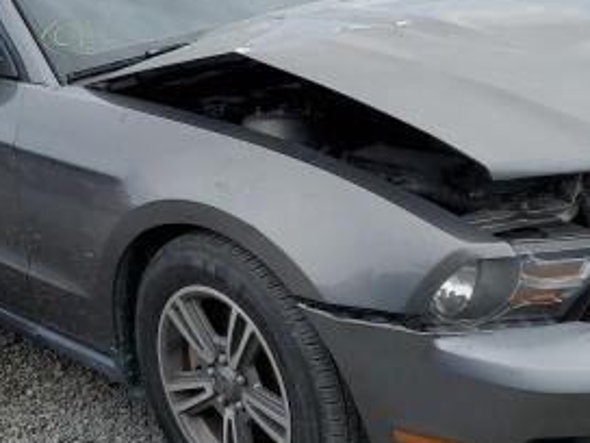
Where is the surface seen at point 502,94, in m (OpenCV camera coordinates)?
(0.46, -0.29, 2.61)

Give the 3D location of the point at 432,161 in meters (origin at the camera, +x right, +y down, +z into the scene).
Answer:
(0.35, -0.15, 2.91)

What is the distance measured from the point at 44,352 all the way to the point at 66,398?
1.24ft

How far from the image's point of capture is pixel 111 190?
2996mm

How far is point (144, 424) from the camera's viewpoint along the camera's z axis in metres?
3.51

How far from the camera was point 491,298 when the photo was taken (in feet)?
8.04

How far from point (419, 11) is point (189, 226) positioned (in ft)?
2.90

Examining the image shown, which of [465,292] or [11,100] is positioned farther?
[11,100]

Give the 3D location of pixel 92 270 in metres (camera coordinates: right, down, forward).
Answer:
(-0.55, 0.13, 3.11)

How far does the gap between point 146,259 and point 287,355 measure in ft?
1.96

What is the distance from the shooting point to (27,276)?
338cm

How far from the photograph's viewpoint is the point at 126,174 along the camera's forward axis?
116 inches

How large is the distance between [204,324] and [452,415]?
2.37ft

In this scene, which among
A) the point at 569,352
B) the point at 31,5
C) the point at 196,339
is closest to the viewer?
the point at 569,352

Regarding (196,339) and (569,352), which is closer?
(569,352)

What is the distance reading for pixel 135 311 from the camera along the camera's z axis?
308 centimetres

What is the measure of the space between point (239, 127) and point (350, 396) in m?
0.76

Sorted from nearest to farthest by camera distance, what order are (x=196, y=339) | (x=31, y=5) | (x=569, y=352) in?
1. (x=569, y=352)
2. (x=196, y=339)
3. (x=31, y=5)

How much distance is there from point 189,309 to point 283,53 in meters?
0.67

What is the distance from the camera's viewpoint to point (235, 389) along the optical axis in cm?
285

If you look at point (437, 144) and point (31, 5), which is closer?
point (437, 144)

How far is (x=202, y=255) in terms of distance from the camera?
2.76 meters

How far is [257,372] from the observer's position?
2.81m
